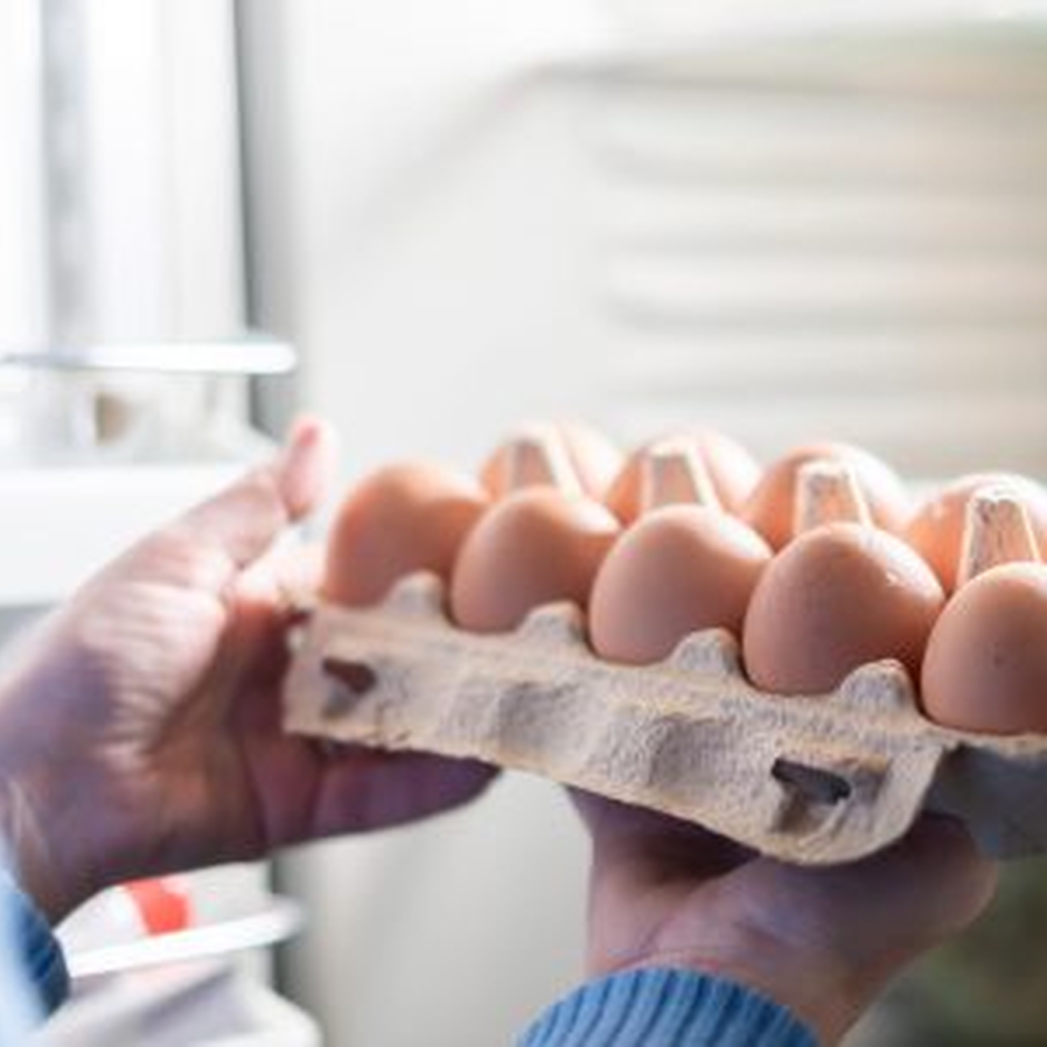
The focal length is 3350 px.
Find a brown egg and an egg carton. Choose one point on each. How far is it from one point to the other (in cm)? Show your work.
Brown egg: at (839, 602), depth ≈ 73.3 cm
Egg carton: at (874, 713), depth ≈ 71.5 cm
Difference across the image ≈ 2.4 cm
Depth difference = 73.3 - 71.5 = 1.8 cm
Distance = √(difference across the image² + depth difference²) = √(2.4² + 1.8²) = 3.0 cm
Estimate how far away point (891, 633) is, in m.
0.73
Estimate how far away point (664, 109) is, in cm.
102.1
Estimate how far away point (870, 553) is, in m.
0.74
